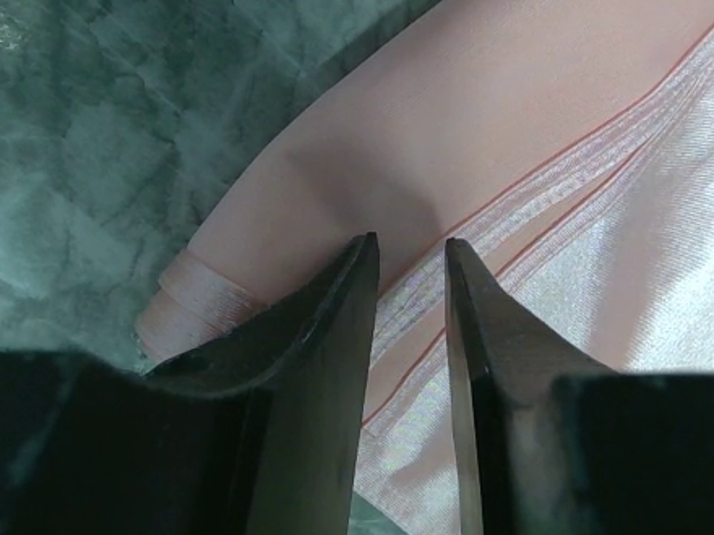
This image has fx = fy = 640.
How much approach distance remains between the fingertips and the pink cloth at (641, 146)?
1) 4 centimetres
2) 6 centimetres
1
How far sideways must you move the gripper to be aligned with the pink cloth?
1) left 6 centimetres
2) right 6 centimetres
2
